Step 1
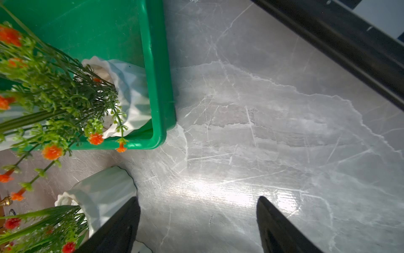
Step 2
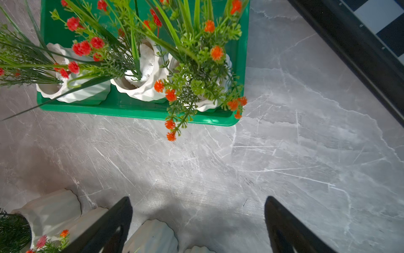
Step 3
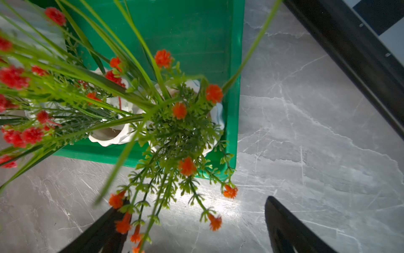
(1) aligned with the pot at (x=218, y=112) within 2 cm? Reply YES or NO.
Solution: NO
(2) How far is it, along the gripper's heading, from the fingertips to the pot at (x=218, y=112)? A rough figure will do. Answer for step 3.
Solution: 7 cm
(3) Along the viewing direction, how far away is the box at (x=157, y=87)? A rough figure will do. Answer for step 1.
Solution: 15 cm
